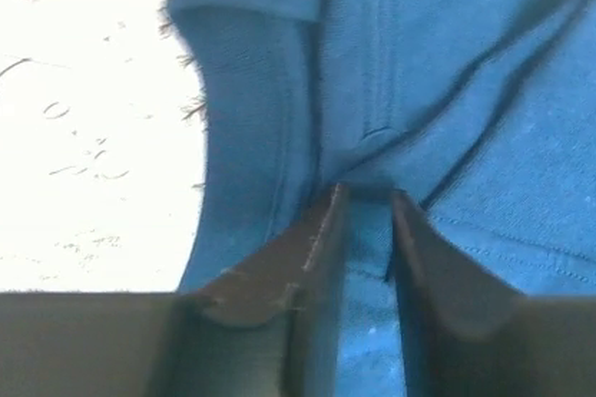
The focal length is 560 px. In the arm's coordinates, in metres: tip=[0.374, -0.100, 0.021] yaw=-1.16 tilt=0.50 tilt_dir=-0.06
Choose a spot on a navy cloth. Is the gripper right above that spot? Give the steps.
Navy cloth: pixel (420, 6)
Spot straight below the gripper: (364, 200)
Gap right in the picture ≈ 0.013 m
Gap up in the picture ≈ 0.050 m
Picture right, in the arm's axes = (cos(yaw), sin(yaw)) = (cos(-1.16), sin(-1.16)) = (0.399, -0.917)
Picture up, in the arm's axes = (-sin(yaw), cos(yaw)) = (0.917, 0.399)
Move = gap right × picture right + gap up × picture up = 0.013 × (0.399, -0.917) + 0.050 × (0.917, 0.399) = (0.051, 0.008) m
New position = tip + move = (0.374, -0.100) + (0.051, 0.008) = (0.425, -0.092) m
Length of the move = √(0.051² + 0.008²) = 0.052 m
Lined up (within 0.02 m)? 0.052 ≥ 0.02, so no
